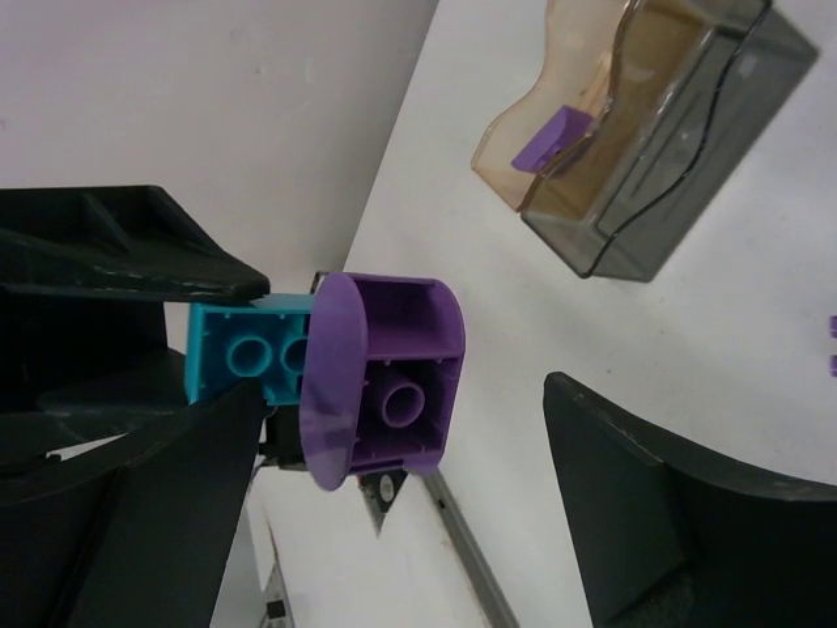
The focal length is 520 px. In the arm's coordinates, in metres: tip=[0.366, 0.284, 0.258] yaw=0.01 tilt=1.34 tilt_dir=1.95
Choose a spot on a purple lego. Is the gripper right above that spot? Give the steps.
Purple lego: pixel (386, 380)
Spot straight below the gripper: (402, 384)
Error right in the picture: about 0.001 m
Error up in the picture: about 0.000 m
Picture right, in the arm's axes = (cos(yaw), sin(yaw)) = (cos(0.01), sin(0.01)) = (1.000, 0.010)
Picture up, in the arm's axes = (-sin(yaw), cos(yaw)) = (-0.010, 1.000)
Move = error right * picture right + error up * picture up = 0.001 * (1.000, 0.010) + 0.000 * (-0.010, 1.000) = (0.001, 0.000) m
Goal = tip + move = (0.366, 0.284) + (0.001, 0.000) = (0.367, 0.284) m
Distance to move = sqrt(0.001^2 + 0.000^2) = 0.001 m
Lined up (within 0.02 m)? 0.001 < 0.02, so yes
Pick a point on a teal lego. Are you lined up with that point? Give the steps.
Teal lego: pixel (242, 357)
Spot straight below the gripper: (402, 384)
Error right in the picture: about -0.027 m
Error up in the picture: about 0.008 m
Picture right, in the arm's axes = (cos(yaw), sin(yaw)) = (cos(0.01), sin(0.01)) = (1.000, 0.010)
Picture up, in the arm's axes = (-sin(yaw), cos(yaw)) = (-0.010, 1.000)
Move = error right * picture right + error up * picture up = -0.027 * (1.000, 0.010) + 0.008 * (-0.010, 1.000) = (-0.027, 0.008) m
Goal = tip + move = (0.366, 0.284) + (-0.027, 0.008) = (0.339, 0.292) m
Distance to move = sqrt((-0.027)^2 + 0.008^2) = 0.028 m
Lined up (within 0.02 m)? 0.028 >= 0.02, so no
